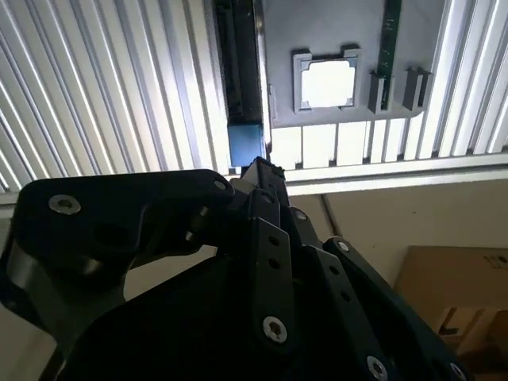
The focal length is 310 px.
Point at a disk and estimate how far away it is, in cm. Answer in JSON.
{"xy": [244, 143], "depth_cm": 18.3}
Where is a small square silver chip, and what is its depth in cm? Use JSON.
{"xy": [327, 83], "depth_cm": 29.8}
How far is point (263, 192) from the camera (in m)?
0.12
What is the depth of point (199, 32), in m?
0.29
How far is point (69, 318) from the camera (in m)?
0.06
